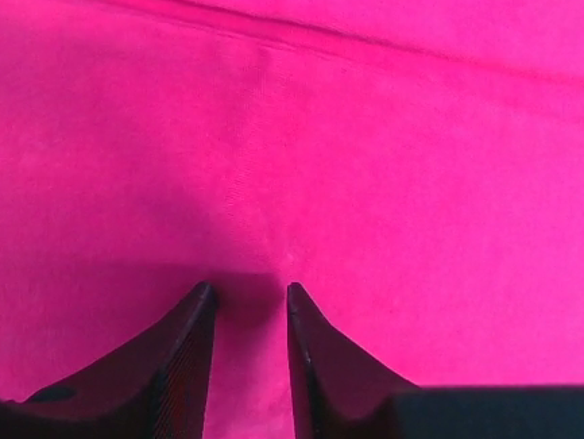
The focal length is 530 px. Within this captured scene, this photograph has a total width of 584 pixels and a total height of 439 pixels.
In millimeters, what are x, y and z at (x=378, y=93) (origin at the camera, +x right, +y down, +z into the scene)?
(24, -35, 149)

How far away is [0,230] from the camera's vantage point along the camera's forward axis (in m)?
0.12

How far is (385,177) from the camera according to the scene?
0.513 feet

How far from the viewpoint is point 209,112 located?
0.14 meters

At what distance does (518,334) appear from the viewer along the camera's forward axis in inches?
7.38

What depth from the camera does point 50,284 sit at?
0.13 metres

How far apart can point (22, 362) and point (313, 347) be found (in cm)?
8.6

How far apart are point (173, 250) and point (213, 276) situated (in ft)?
0.04

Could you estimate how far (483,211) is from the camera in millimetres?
170

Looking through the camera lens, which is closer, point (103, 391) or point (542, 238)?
point (103, 391)

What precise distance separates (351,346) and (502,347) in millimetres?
111

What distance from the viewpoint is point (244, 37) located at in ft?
0.43

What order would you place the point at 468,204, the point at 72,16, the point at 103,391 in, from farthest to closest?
the point at 468,204 > the point at 72,16 > the point at 103,391

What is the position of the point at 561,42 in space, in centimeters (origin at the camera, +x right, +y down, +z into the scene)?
(8.1, -5.3, 16.2)

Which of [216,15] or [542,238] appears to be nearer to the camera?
[216,15]

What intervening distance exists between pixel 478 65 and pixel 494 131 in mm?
21

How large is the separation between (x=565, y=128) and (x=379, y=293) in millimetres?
80

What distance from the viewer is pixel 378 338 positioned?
0.17 metres

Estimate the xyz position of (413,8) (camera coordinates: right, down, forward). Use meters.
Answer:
(0.033, -0.057, 0.144)

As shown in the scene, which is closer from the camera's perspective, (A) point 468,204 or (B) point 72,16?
(B) point 72,16

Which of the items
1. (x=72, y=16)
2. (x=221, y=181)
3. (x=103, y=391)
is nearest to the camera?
(x=103, y=391)

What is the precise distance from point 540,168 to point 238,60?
0.10 m

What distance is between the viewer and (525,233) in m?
0.18
